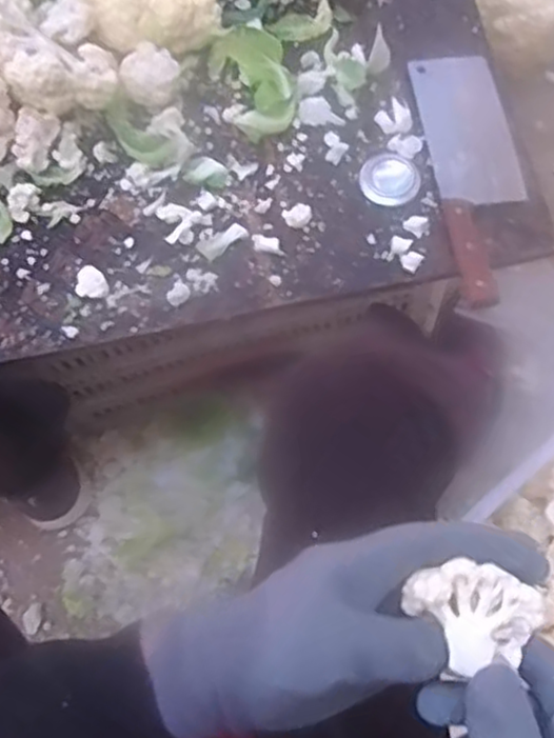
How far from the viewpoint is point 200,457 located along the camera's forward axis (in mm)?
966

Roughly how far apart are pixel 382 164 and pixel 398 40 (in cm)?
16.8

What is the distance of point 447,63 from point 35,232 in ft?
1.574

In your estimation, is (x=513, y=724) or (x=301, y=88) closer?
(x=513, y=724)

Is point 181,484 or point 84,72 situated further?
point 181,484

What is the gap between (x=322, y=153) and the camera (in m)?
0.807

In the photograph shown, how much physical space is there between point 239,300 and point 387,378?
0.897 feet

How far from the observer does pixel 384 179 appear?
0.778 m

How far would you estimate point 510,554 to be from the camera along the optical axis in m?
0.348

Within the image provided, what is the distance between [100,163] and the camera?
814mm

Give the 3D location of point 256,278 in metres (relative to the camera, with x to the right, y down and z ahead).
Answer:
(-0.017, -0.088, 0.752)

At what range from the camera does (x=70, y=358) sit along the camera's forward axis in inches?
32.33

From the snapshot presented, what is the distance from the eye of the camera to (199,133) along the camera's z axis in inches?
32.21

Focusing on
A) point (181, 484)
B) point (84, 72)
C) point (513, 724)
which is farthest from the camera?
point (181, 484)

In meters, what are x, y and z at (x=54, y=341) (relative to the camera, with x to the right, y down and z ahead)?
(-0.213, -0.024, 0.752)

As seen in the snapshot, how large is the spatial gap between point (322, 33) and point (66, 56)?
279 mm

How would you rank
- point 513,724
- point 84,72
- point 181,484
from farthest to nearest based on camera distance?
1. point 181,484
2. point 84,72
3. point 513,724

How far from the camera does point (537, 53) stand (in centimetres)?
108.4

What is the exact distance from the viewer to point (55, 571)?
0.950 m

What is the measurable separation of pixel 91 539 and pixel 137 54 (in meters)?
0.568

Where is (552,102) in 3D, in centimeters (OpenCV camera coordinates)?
(44.1, -42.0, 116.5)

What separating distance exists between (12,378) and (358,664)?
22.38 inches
